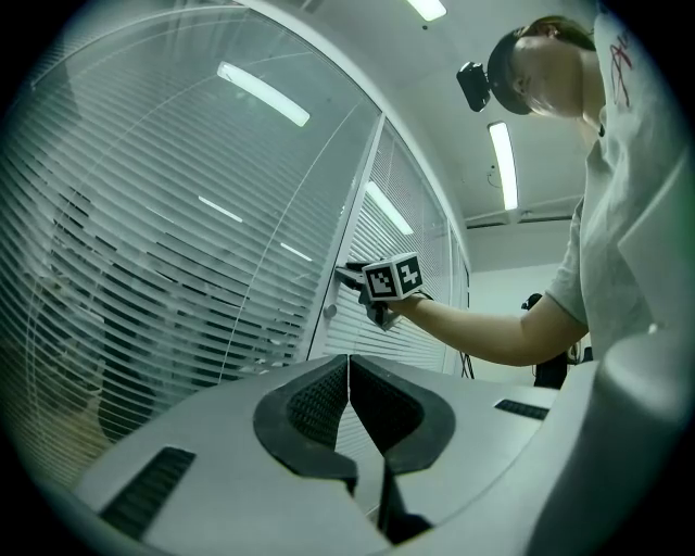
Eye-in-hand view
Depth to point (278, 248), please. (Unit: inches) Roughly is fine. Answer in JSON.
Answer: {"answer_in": 14}
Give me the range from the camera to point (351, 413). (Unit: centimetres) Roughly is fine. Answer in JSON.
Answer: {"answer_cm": 43}
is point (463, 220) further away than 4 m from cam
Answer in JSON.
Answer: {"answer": false}
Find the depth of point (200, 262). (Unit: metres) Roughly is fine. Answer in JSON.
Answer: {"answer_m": 0.24}
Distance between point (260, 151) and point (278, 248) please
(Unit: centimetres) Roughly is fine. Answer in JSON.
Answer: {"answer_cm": 25}
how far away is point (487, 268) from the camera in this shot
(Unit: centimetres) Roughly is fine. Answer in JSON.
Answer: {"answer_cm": 241}
